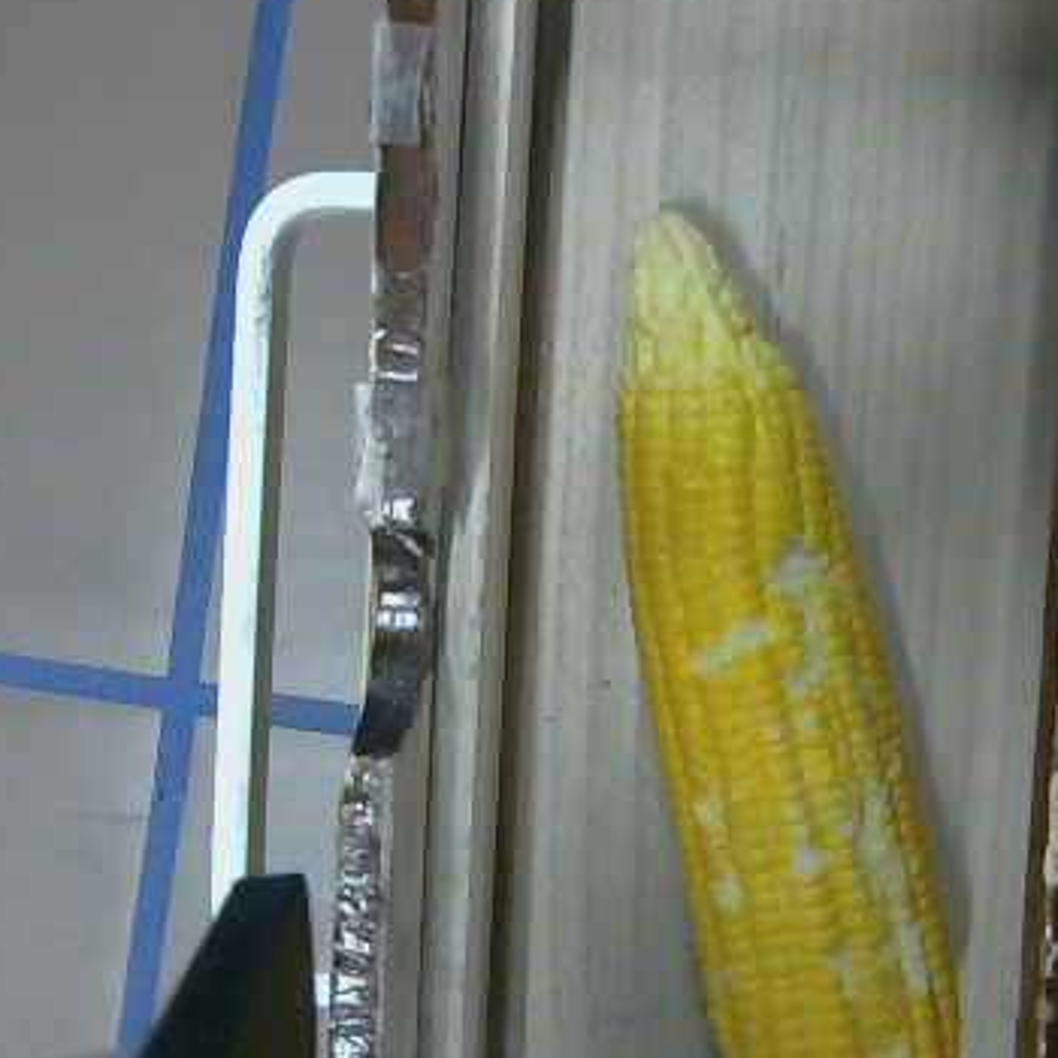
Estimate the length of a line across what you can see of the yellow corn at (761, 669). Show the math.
Physical size ≈ 4.7 cm
Edge pixels: (649, 691), (878, 648)
Size in pixels = √((878 − 649)² + (691 − 648)²) = 233 px
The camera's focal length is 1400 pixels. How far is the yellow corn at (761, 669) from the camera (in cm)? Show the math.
Depth = focal length × physical size ÷ size in pixels = 1400 × 4.7 ÷ 233 = 28.2 cm
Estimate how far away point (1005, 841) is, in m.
0.297
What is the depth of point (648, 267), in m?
0.280
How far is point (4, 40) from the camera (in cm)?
44.3
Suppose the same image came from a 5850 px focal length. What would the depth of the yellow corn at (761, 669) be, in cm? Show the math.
Depth = focal length × physical size ÷ size in pixels = 5850 × 4.7 ÷ 233 = 118.0 cm
